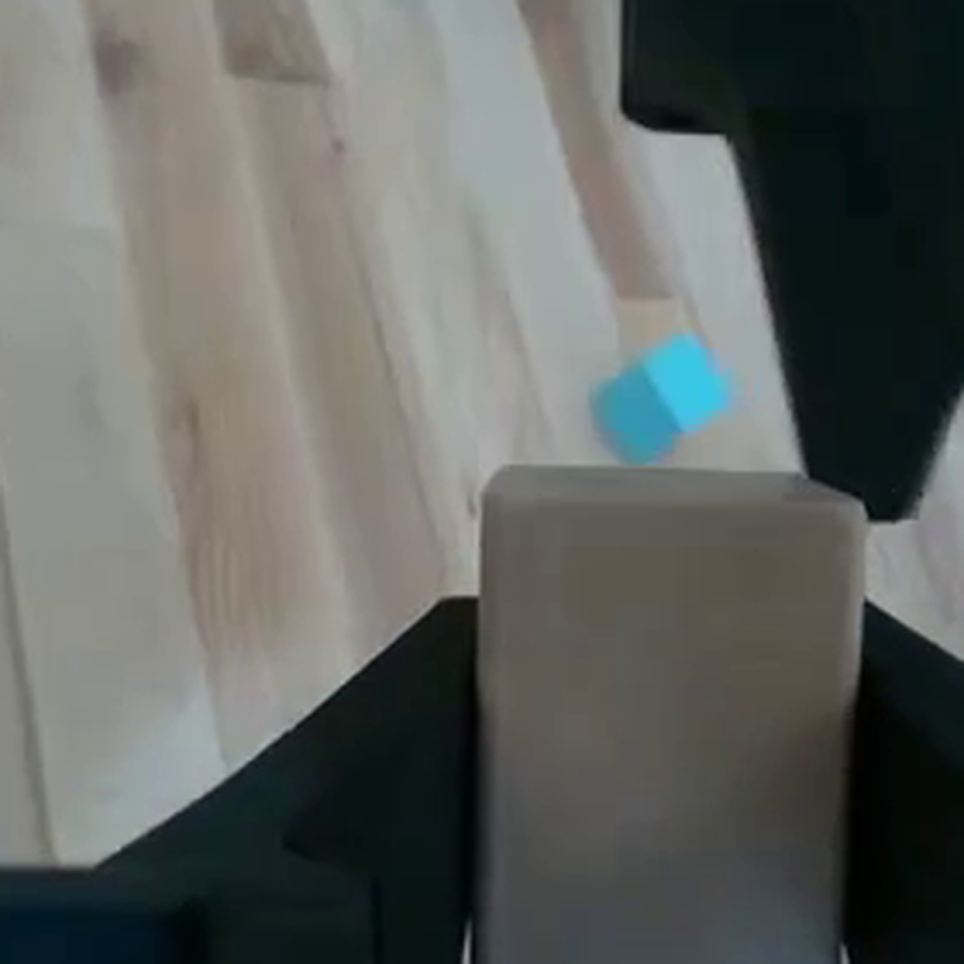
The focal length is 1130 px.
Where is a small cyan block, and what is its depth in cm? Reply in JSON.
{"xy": [669, 401], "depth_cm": 38.6}
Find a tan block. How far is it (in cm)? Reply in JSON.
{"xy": [669, 731], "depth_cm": 8.6}
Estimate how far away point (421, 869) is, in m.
0.07
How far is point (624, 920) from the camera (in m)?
0.09
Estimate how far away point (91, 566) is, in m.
0.30
